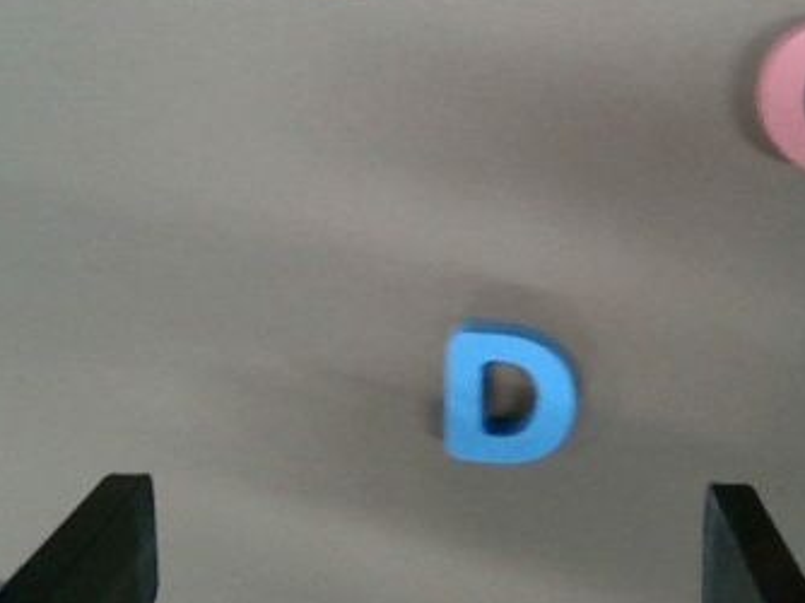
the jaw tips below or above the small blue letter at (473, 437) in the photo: below
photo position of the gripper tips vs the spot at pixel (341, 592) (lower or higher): higher
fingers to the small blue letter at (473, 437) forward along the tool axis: 4.5 cm
